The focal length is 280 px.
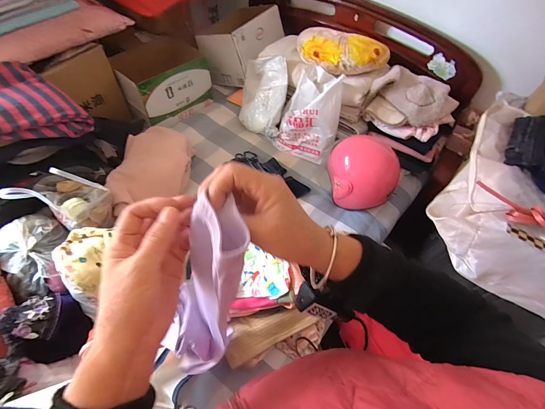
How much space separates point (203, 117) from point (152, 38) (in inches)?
17.62

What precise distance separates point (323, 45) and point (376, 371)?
3.807 ft

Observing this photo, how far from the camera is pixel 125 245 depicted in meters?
0.254

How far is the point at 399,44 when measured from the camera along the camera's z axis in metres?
1.269

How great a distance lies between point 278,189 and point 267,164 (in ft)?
2.827

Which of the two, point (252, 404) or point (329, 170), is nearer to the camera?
point (252, 404)

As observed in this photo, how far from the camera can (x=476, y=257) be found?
747 mm

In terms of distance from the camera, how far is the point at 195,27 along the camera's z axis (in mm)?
1476

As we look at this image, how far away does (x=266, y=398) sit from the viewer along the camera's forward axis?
10.26 inches

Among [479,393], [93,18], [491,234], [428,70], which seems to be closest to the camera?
[479,393]

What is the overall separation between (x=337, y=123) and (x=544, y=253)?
0.739 metres

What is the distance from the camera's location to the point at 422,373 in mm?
206

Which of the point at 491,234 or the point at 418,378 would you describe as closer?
the point at 418,378

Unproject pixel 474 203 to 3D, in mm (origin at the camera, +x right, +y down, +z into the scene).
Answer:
(580, -2, 807)

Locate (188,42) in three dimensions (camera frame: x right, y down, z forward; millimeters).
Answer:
(-408, -789, 1363)

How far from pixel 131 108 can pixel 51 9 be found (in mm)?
397

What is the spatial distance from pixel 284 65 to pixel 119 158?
748 millimetres

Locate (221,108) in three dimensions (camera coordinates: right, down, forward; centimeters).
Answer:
(-24.9, -46.7, 136.8)

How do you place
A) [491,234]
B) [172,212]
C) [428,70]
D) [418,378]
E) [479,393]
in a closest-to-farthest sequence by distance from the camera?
[479,393], [418,378], [172,212], [491,234], [428,70]

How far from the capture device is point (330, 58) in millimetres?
1076

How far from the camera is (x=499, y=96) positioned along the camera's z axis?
1074 millimetres

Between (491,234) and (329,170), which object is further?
(329,170)

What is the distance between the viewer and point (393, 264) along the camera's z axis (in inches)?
11.89
